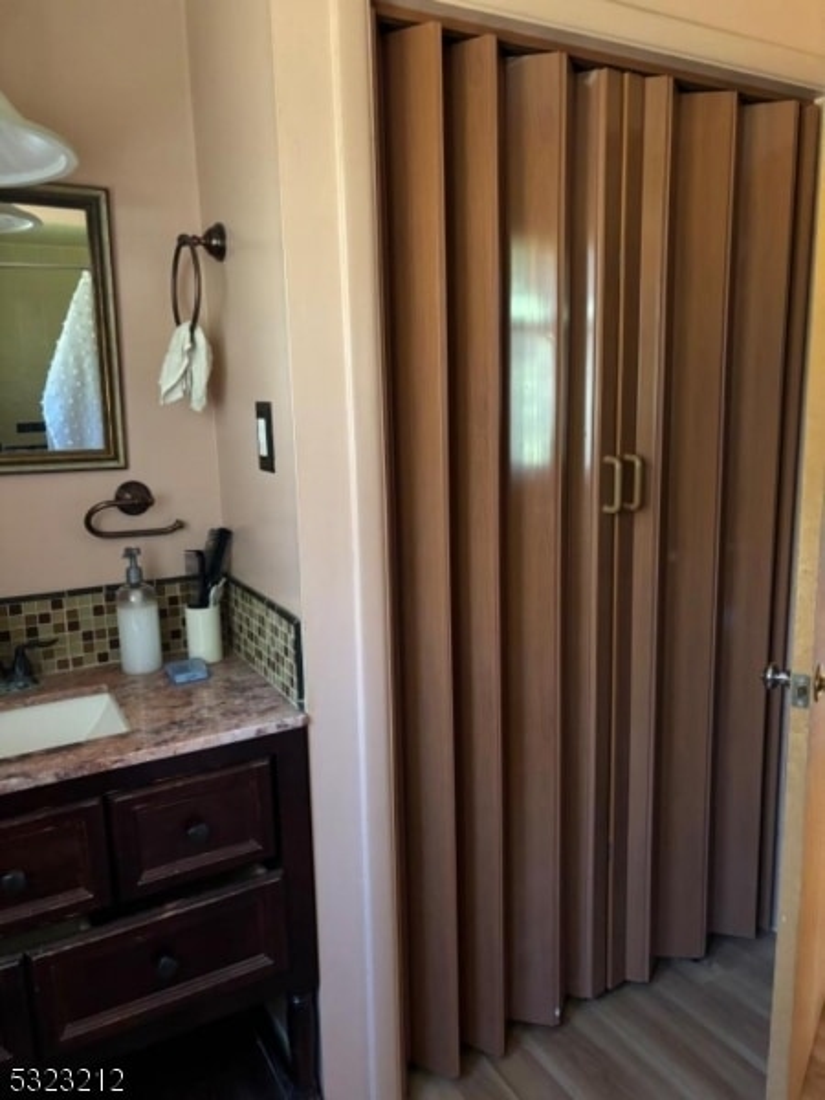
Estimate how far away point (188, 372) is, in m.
1.621
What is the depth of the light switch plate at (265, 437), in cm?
147.8
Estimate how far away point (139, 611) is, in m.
1.665
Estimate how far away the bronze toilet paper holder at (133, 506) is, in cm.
173.1
